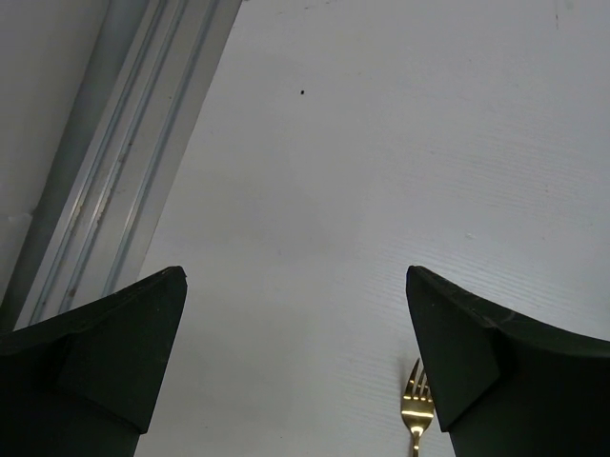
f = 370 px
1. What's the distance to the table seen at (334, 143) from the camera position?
32.0 cm
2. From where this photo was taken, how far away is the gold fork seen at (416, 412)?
27.0 cm
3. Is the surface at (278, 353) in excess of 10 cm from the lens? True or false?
true
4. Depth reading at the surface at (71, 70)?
34.7 cm
